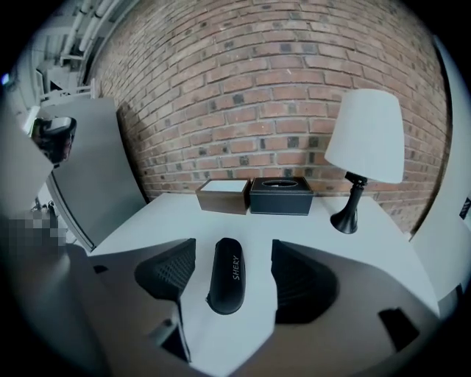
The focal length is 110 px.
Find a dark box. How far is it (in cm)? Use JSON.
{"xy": [272, 195], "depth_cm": 34.5}
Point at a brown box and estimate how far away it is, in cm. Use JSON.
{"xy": [228, 202], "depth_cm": 40.3}
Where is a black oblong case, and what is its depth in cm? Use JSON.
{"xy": [228, 275], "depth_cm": 16.9}
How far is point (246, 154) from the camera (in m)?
0.44
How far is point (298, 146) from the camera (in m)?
0.37
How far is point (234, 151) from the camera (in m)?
0.45
